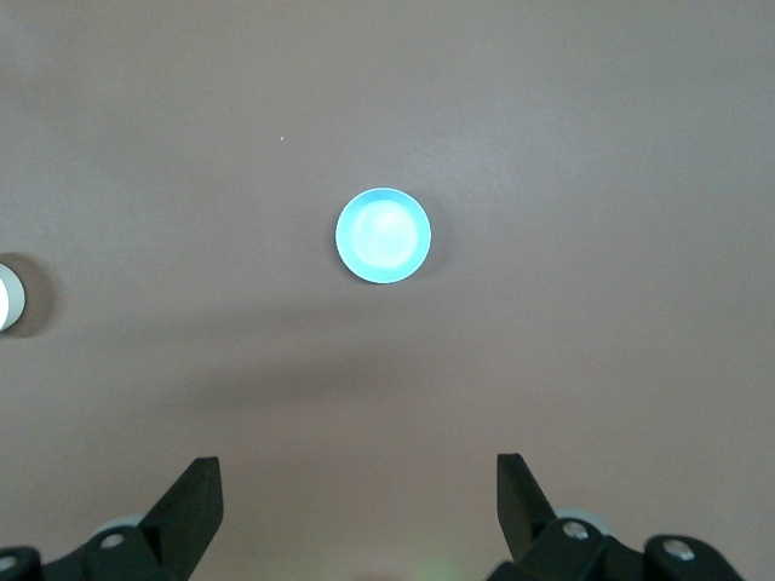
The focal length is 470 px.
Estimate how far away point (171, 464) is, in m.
0.687
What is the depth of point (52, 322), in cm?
65.9
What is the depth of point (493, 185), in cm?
62.6
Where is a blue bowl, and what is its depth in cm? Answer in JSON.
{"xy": [382, 234], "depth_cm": 62.2}
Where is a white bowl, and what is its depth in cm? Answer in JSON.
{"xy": [6, 295], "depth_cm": 60.2}
